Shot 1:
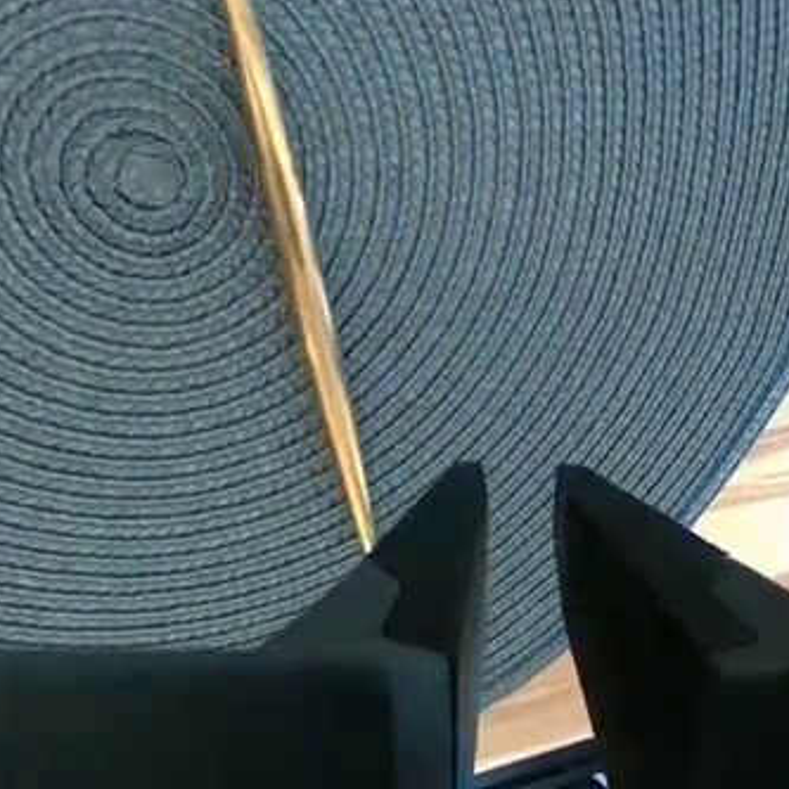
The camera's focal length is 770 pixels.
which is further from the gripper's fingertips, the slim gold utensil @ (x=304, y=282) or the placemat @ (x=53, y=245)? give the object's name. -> The placemat
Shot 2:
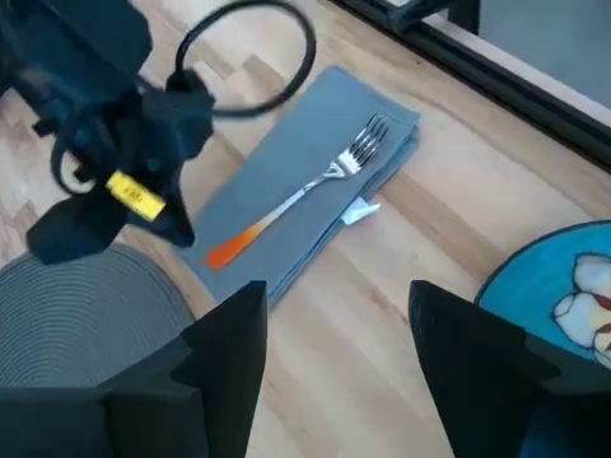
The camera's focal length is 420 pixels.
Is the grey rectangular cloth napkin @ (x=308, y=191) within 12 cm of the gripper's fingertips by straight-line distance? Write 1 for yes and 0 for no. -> 0
